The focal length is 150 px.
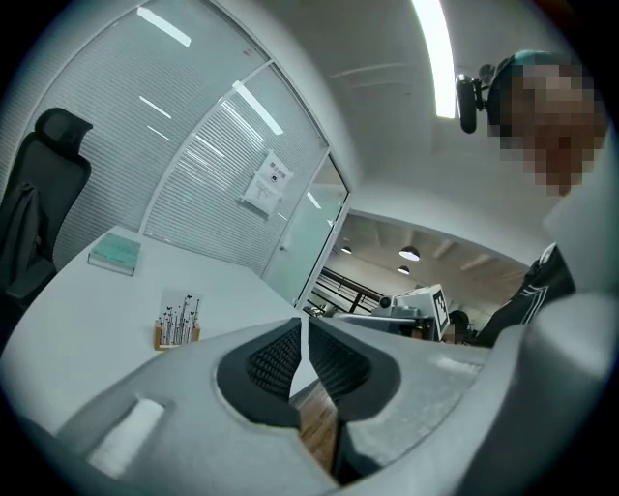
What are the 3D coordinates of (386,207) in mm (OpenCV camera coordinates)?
(1228, -610, 2099)

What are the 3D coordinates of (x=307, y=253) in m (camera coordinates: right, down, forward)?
(-0.016, 0.093, 2.006)

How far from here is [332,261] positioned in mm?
6157

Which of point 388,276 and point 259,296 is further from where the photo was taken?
point 388,276

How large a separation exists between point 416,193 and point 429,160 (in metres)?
0.888

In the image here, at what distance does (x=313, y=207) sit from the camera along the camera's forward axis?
1.838 meters

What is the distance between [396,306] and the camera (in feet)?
0.601

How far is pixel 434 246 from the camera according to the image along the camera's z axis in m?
4.611

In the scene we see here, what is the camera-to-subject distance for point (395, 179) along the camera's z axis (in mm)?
2205

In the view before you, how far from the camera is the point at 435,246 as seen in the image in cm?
457.8

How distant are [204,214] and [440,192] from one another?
2.995 m

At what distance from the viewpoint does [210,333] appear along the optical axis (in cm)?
34.1

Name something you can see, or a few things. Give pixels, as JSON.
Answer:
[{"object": "card stand", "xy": [177, 325]}]

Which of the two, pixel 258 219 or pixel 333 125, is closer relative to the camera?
pixel 258 219

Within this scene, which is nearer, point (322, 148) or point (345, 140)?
point (322, 148)

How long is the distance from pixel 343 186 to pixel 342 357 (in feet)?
8.223

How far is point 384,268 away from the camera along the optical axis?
582.8 centimetres

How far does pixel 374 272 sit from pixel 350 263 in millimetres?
1121
